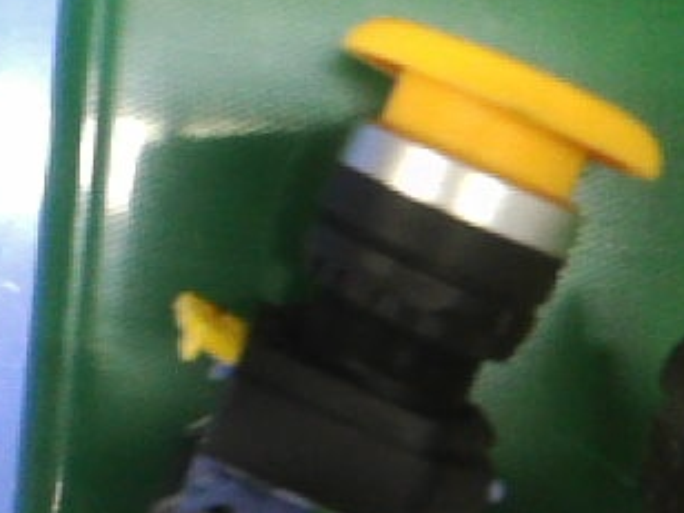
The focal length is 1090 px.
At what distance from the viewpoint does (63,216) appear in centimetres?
14.9

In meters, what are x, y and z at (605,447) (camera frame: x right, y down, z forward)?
(0.036, 0.026, 0.151)

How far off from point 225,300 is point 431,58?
0.047 meters

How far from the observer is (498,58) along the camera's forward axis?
11.7cm

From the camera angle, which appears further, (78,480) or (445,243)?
(78,480)

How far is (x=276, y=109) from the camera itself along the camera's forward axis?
0.479 feet

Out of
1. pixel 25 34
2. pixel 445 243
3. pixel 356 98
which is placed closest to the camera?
pixel 445 243

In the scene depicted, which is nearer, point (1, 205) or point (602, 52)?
point (602, 52)

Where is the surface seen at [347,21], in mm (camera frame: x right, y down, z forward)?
(1, -32, 146)

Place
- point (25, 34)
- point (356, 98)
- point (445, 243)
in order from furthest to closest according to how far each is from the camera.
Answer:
point (25, 34) → point (356, 98) → point (445, 243)

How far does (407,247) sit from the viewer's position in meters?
0.115

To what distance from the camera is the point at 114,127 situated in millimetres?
147

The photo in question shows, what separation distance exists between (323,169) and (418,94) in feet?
0.091

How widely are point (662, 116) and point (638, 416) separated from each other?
4.1 centimetres

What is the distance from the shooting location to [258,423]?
11.6 centimetres

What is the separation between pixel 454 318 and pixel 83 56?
0.216ft

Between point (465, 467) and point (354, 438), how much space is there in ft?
0.041

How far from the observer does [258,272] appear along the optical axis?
5.78 inches

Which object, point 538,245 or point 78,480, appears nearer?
point 538,245

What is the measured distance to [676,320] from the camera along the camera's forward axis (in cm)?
15.0

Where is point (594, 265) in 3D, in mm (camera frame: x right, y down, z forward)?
(34, 1, 149)

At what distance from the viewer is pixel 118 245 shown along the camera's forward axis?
0.147 metres
